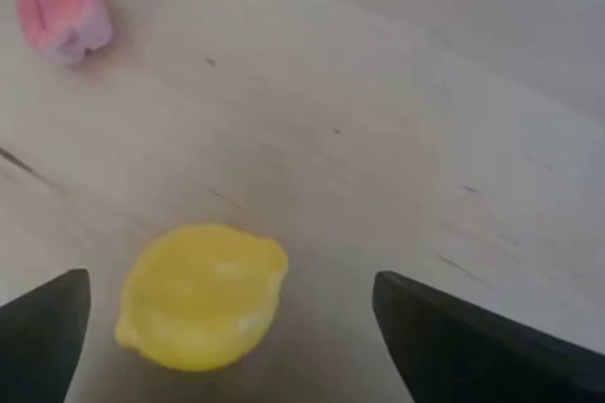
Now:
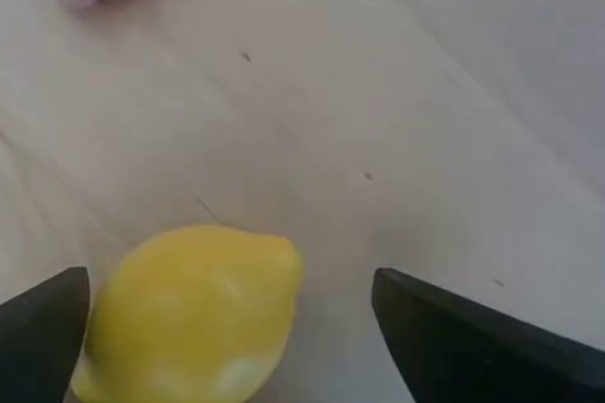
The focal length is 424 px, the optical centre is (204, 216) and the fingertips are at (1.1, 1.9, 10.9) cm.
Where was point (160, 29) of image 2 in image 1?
[141, 63]
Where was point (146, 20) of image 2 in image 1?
[127, 59]
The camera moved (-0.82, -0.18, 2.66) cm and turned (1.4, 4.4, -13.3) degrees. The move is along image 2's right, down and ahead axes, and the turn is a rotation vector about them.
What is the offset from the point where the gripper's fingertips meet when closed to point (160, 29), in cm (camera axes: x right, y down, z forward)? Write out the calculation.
Match in image 1: (141, 63)
Lens distortion: small
Corrected for the turn = (141, 63) rotated by (-1.4, -4.4, 13.3) degrees = (144, 59)
Shift in y = 59 - 29 = 30 px
Pixels from centre = 59 - 216 = -157 px
Depth = (focal length · move down - pixels from centre · move ahead) / shift = (424 · (-0.18) - (-157) · 2.66) / 30 = (-76.32 - (-417.62)) / 30 = 341.3 / 30 = 11.4 cm
Right of the camera = (x - centre x) · depth / focal length = (160 - 204) · 11.4 / 424 = -1.2 cm
Down from the camera = (y - centre y) · depth / focal length = (29 - 216) · 11.4 / 424 = -5.0 cm
Offset = (right, down, depth) - fingertips = (-1.2, -5.0, 11.4) - (1.1, 1.9, 10.9) = (-2.3, -6.9, 0.5) cm
Between the fingers? no
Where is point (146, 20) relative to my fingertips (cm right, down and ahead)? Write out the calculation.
Match in image 1: (127, 59)
Lens distortion: small
Corrected for the turn = (127, 59) rotated by (-1.4, -4.4, 13.3) degrees = (131, 51)
Shift in y = 51 - 20 = 31 px
Pixels from centre = 51 - 216 = -165 px
Depth = (focal length · move down - pixels from centre · move ahead) / shift = (424 · (-0.18) - (-165) · 2.66) / 31 = (-76.32 - (-438.9)) / 31 = 362.58 / 31 = 11.7 cm
Right of the camera = (x - centre x) · depth / focal length = (146 - 204) · 11.7 / 424 = -1.6 cm
Down from the camera = (y - centre y) · depth / focal length = (20 - 216) · 11.7 / 424 = -5.4 cm
Offset = (right, down, depth) - fingertips = (-1.6, -5.4, 11.7) - (1.1, 1.9, 10.9) = (-2.7, -7.3, 0.8) cm
Between the fingers? no
